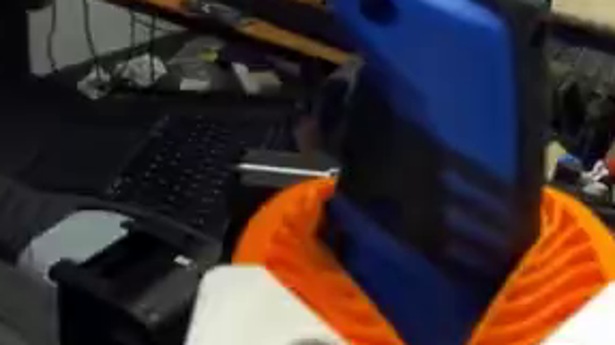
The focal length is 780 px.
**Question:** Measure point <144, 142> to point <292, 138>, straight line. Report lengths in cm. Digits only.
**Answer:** 17.3

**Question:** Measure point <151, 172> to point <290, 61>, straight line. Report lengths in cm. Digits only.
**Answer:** 72.8

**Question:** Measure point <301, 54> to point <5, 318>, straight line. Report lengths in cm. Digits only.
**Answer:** 115.2

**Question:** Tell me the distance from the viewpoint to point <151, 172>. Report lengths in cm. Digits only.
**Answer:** 85.3

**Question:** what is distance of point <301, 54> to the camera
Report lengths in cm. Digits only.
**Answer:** 151.4

